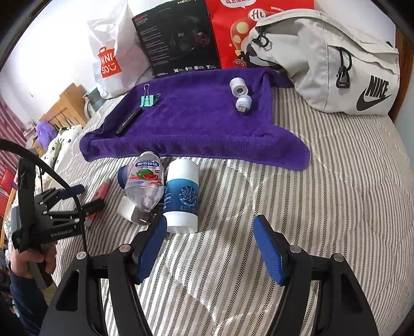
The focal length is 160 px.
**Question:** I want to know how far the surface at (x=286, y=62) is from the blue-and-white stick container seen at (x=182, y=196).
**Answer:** 25.4 centimeters.

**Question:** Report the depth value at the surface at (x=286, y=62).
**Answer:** 18.6 centimeters.

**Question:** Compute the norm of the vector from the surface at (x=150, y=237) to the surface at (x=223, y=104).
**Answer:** 24.2 centimeters.

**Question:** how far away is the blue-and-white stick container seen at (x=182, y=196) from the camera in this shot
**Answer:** 15.0 centimeters.

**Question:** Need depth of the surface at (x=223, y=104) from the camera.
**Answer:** 25.6 centimeters.

